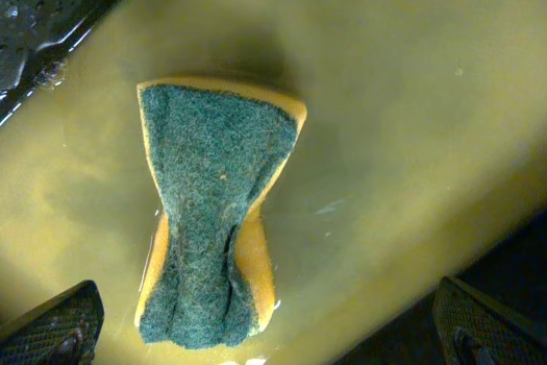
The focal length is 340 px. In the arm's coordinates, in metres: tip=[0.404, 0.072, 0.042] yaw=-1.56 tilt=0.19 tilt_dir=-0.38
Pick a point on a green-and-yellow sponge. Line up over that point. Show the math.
Green-and-yellow sponge: at (209, 215)
Going straight down, the gripper lands at: (261, 235)
Gap right in the picture: about -0.018 m
Gap up in the picture: about 0.016 m
Picture right, in the arm's axes = (cos(yaw), sin(yaw)) = (cos(-1.56), sin(-1.56)) = (0.011, -1.000)
Picture up, in the arm's axes = (-sin(yaw), cos(yaw)) = (1.000, 0.011)
Move = gap right * picture right + gap up * picture up = -0.018 * (0.011, -1.000) + 0.016 * (1.000, 0.011) = (0.016, 0.018) m
Goal = tip + move = (0.404, 0.072) + (0.016, 0.018) = (0.420, 0.090) m
Distance to move = sqrt(0.016^2 + 0.018^2) = 0.024 m
Already lined up (within 0.02 m)? 0.024 >= 0.02, so no
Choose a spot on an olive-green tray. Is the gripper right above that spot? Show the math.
Olive-green tray: at (426, 114)
Going straight down, the gripper lands at: (261, 235)
Gap right in the picture: about 0.066 m
Gap up in the picture: about 0.046 m
Picture right, in the arm's axes = (cos(yaw), sin(yaw)) = (cos(-1.56), sin(-1.56)) = (0.011, -1.000)
Picture up, in the arm's axes = (-sin(yaw), cos(yaw)) = (1.000, 0.011)
Move = gap right * picture right + gap up * picture up = 0.066 * (0.011, -1.000) + 0.046 * (1.000, 0.011) = (0.047, -0.065) m
Goal = tip + move = (0.404, 0.072) + (0.047, -0.065) = (0.451, 0.007) m
Distance to move = sqrt(0.047^2 + (-0.065)^2) = 0.080 m
Lined up (within 0.02 m)? 0.080 >= 0.02, so no
